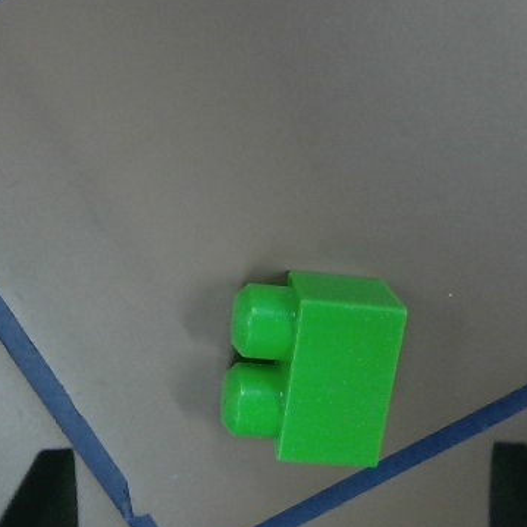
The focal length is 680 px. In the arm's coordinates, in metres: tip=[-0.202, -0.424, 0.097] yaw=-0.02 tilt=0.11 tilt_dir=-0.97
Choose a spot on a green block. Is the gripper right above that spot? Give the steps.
Green block: at (319, 339)
Going straight down, the gripper lands at: (249, 337)
Error right in the picture: about 0.023 m
Error up in the picture: about 0.000 m
Picture right, in the arm's axes = (cos(yaw), sin(yaw)) = (cos(-0.02), sin(-0.02)) = (1.000, -0.020)
Picture up, in the arm's axes = (-sin(yaw), cos(yaw)) = (0.020, 1.000)
Move = error right * picture right + error up * picture up = 0.023 * (1.000, -0.020) + 0.000 * (0.020, 1.000) = (0.023, 0.000) m
Target = tip + move = (-0.202, -0.424) + (0.023, 0.000) = (-0.179, -0.424) m
Distance to move = sqrt(0.023^2 + 0.000^2) = 0.023 m
Lined up (within 0.02 m)? 0.023 >= 0.02, so no
